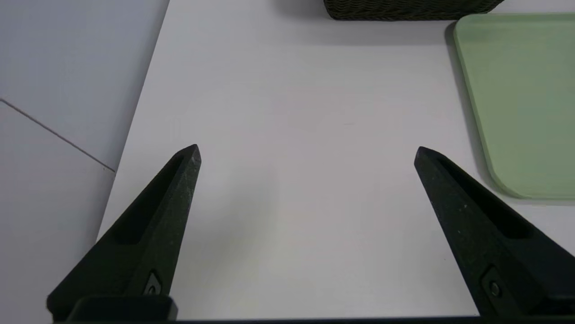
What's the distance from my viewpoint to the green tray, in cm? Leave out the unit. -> 37
